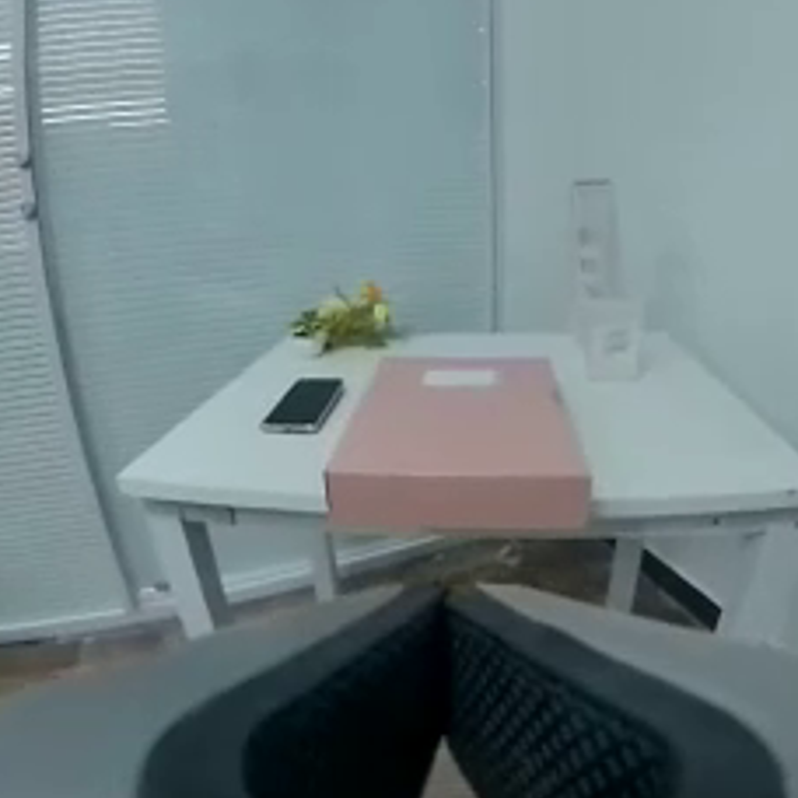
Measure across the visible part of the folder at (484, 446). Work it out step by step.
Real span: about 23.8 cm
Opposite edges: (334, 446), (579, 446)
Span in pixels = 579 - 334 = 245 px
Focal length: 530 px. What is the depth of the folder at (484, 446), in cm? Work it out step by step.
Depth = focal length * real span / span in pixels = 530 * 23.8 / 245 = 51.5 cm
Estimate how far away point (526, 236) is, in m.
1.382
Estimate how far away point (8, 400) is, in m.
0.996
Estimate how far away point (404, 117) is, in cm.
122.6
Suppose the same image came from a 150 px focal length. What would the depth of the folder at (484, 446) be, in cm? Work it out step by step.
Depth = focal length * real span / span in pixels = 150 * 23.8 / 245 = 14.6 cm
